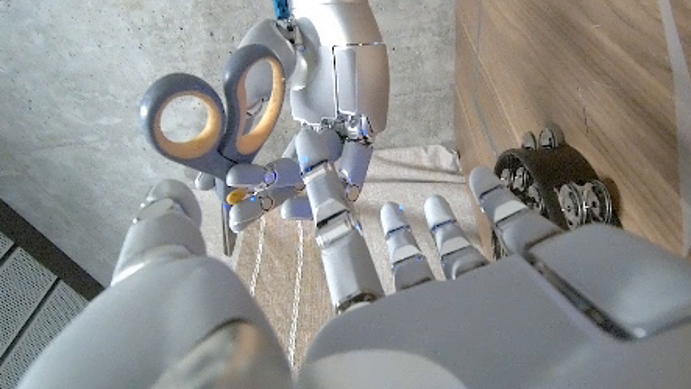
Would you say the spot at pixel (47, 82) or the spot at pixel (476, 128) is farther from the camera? the spot at pixel (47, 82)
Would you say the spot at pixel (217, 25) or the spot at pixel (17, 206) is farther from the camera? the spot at pixel (17, 206)
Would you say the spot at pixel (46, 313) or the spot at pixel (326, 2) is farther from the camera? the spot at pixel (46, 313)
